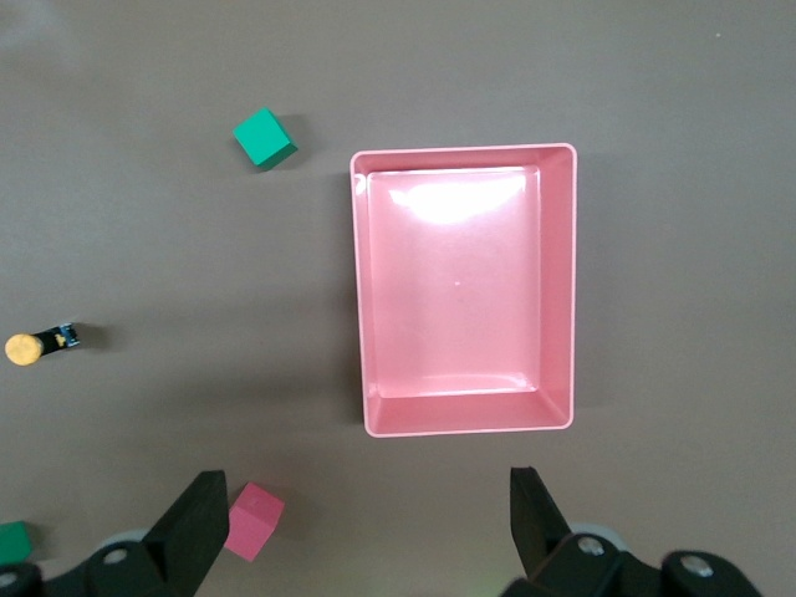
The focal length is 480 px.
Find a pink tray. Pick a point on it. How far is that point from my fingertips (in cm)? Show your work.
Where the fingertips would meet: at (369, 475), depth ≈ 16.4 cm
Pink tray: at (362, 300), depth ≈ 56.4 cm
Forward = object depth - fingertip depth = 56.4 - 16.4 = 40.0 cm
Right of the fingertips ≈ -3.4 cm
Down from the fingertips ≈ -6.0 cm
Total distance = √(forward² + right² + down²) = √(40.0² + (-3.4)² + (-6.0)²) = 40.6 cm
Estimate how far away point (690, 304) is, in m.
0.63
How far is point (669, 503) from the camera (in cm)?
68.1
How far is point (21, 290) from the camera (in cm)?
62.7
